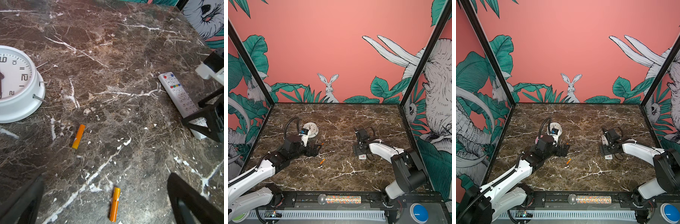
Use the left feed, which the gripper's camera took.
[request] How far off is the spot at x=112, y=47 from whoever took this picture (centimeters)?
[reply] 35.9 cm.
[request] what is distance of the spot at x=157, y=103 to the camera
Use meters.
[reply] 0.335 m.
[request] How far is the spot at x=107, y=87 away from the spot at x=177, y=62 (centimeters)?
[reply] 29.4 cm.
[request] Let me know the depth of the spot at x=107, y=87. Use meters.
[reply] 0.298 m.
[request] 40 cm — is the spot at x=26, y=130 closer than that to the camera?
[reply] Yes.
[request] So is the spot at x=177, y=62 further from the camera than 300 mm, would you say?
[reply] Yes.
